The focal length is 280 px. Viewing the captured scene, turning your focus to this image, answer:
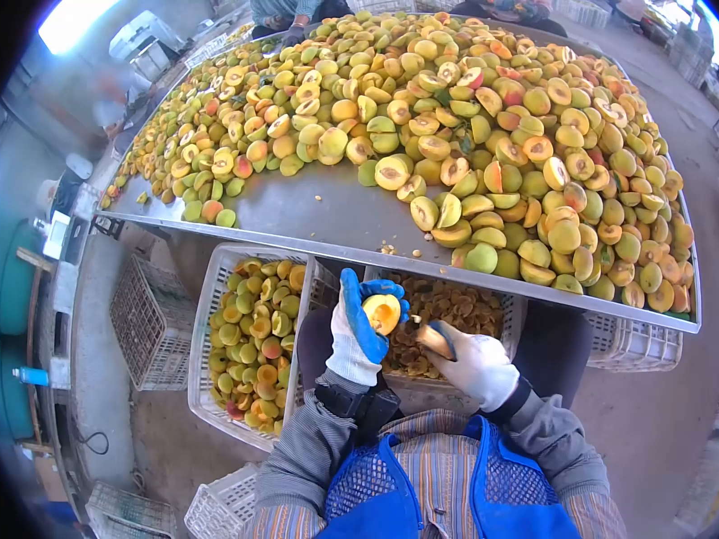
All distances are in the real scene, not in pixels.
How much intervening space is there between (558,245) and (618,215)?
0.185 m

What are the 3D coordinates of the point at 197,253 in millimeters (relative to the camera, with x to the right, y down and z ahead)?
(-781, -82, 1169)

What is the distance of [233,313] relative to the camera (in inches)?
28.77

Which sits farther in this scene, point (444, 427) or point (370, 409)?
point (444, 427)

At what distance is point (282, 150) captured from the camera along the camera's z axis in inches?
23.20

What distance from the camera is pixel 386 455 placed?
23.2 cm

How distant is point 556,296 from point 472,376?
0.624 feet

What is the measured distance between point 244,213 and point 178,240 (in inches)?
36.28

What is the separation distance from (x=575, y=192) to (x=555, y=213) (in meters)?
0.062

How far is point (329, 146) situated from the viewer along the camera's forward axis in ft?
1.707

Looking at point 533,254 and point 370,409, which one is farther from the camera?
point 533,254

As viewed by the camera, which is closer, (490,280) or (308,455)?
(308,455)

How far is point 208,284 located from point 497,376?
2.542 feet

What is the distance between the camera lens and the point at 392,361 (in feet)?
2.127

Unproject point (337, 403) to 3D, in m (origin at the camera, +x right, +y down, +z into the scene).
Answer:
(-0.029, 0.161, 0.306)

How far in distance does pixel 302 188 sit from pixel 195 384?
63.1cm

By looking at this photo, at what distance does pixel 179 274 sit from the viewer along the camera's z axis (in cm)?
121.2

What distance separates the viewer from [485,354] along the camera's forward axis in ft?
0.989

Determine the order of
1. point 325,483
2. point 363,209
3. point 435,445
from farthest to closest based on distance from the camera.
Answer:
point 363,209, point 435,445, point 325,483

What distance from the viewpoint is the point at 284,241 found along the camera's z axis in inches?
20.20

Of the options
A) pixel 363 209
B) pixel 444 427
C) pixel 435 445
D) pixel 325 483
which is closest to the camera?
pixel 325 483

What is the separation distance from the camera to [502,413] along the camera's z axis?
0.277 m

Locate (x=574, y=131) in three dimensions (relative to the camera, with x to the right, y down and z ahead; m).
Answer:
(0.395, -0.269, 0.354)
